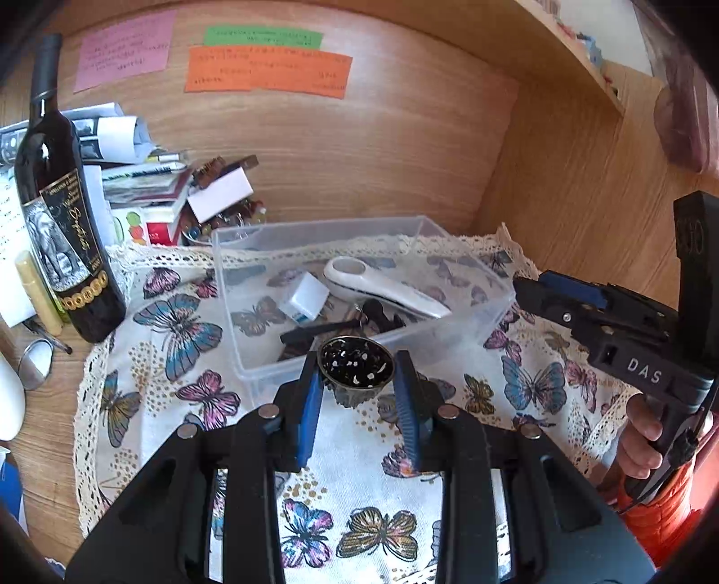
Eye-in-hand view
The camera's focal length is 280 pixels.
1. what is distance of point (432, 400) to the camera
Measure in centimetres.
about 8.3cm
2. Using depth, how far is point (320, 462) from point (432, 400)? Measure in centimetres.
about 12.6cm
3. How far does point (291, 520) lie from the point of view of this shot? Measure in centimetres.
about 12.6cm
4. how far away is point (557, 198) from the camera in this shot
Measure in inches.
about 13.1in
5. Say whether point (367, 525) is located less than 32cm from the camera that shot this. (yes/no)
yes
